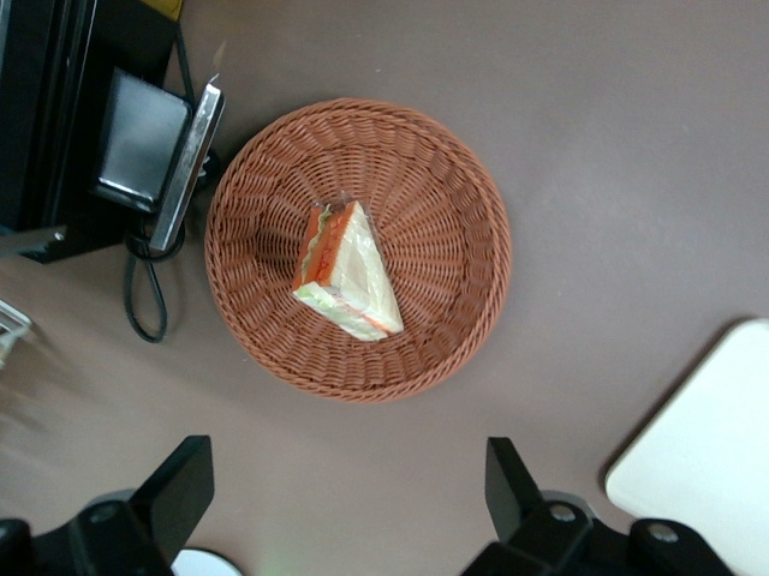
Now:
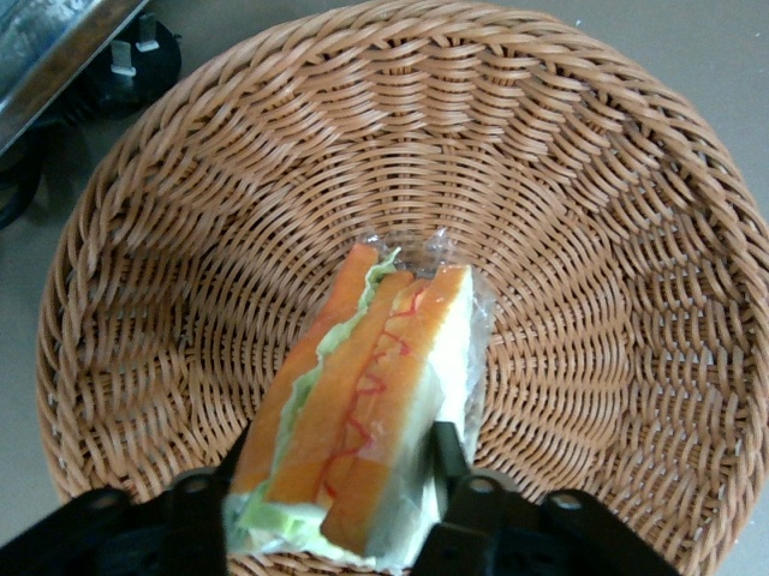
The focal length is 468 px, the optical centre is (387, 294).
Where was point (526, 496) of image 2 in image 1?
[432, 297]
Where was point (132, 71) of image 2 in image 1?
[204, 172]
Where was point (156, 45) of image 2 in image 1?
[209, 158]
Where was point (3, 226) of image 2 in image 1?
[179, 249]
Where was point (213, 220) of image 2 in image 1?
[254, 219]
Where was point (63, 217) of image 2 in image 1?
[197, 238]
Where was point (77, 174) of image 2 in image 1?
[196, 218]
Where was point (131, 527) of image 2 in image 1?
on the gripper
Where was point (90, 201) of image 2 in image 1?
[209, 228]
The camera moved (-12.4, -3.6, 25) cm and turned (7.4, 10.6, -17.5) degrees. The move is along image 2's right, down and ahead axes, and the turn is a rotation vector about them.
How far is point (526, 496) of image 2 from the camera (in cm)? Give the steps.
Same point in image 1: (432, 297)
Lens distortion: small
Without the rotation = (432, 297) rotated by (-7.4, -10.6, 17.5) degrees = (334, 357)
Shift in x = 334 − 526 = -192 px
Pixels from centre = 334 − 387 = -53 px
Depth = (focal length × move right − pixels from centre × move ahead) / shift = (468 × (-12.4) − (-53) × 25) / (-192) = (-5803.2 − (-1325)) / (-192) = -4478.2 / (-192) = 23.3 cm
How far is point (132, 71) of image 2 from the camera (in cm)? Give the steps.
Same point in image 1: (204, 172)
Lens distortion: small
Without the rotation = (204, 172) rotated by (-7.4, -10.6, 17.5) degrees = (145, 161)
Shift in y = 161 − 71 = 90 px
Pixels from centre = 161 − 294 = -133 px
Depth = (focal length × move down − pixels from centre × move ahead) / shift = (468 × (-3.6) − (-133) × 25) / 90 = (-1684.8 − (-3325)) / 90 = 1640.2 / 90 = 18.2 cm
